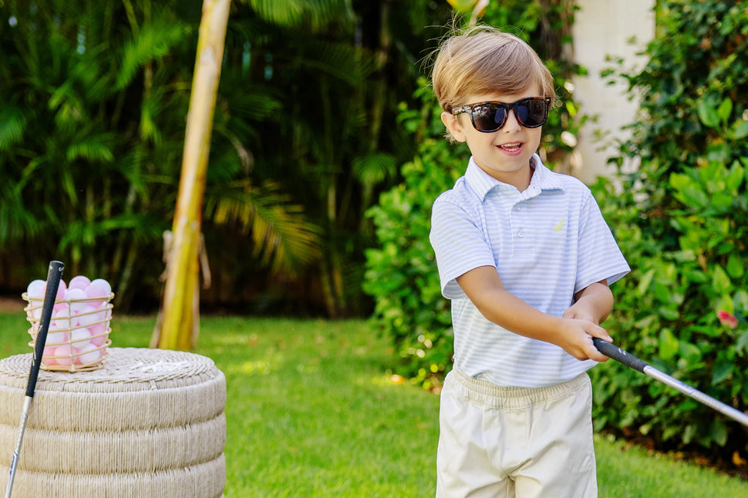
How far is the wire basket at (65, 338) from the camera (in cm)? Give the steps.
Edge pixels: (25, 309), (112, 309)
Actual size ≈ 24.6 cm
Size in pixels = 112 - 25 = 87 px
Focal length ≈ 1040 px
Depth = focal length · actual size / size in pixels = 1040 · 24.6 / 87 = 294.1 cm
